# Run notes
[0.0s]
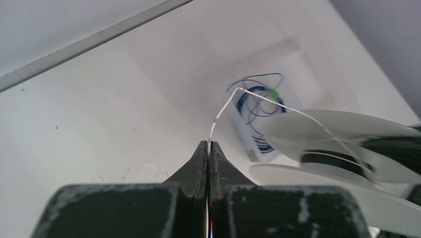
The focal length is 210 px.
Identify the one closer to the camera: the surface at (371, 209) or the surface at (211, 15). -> surface at (371, 209)
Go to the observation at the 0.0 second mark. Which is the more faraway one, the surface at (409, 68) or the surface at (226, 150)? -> surface at (409, 68)
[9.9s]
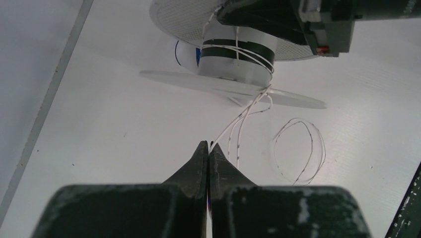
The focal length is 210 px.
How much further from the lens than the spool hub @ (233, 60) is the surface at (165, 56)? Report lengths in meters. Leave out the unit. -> 0.223
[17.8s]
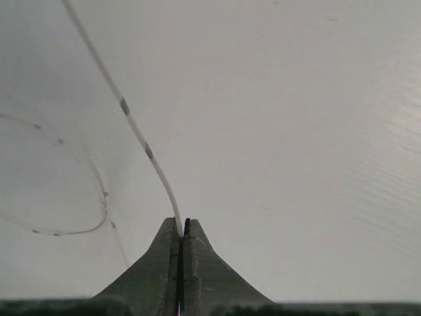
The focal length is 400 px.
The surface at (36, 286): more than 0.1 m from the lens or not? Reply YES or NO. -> YES
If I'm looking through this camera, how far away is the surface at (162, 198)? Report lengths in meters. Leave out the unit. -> 0.229
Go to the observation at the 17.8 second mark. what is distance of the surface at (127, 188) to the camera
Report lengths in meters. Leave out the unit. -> 0.229
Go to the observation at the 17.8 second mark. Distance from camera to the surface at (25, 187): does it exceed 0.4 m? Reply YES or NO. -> NO
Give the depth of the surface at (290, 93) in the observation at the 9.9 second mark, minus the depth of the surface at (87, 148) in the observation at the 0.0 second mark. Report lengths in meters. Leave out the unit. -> -0.166
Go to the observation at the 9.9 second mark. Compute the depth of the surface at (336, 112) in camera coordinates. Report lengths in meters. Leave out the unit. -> 0.392
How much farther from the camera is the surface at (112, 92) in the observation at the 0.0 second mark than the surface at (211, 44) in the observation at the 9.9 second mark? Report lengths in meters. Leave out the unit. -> 0.191
